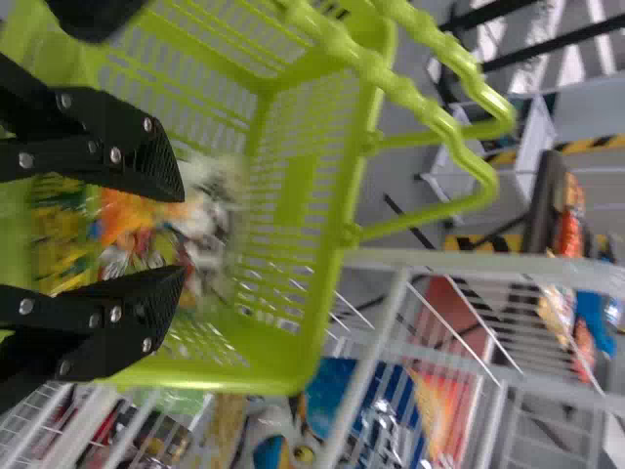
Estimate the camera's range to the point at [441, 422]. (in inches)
about 15.8 inches
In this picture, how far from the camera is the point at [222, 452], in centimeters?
about 44.8 centimeters
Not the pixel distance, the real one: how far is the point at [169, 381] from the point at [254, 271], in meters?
about 0.152 meters
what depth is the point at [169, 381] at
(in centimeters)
about 25.2 centimeters
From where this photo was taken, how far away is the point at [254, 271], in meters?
about 0.388 meters
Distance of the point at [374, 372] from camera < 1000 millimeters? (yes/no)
yes
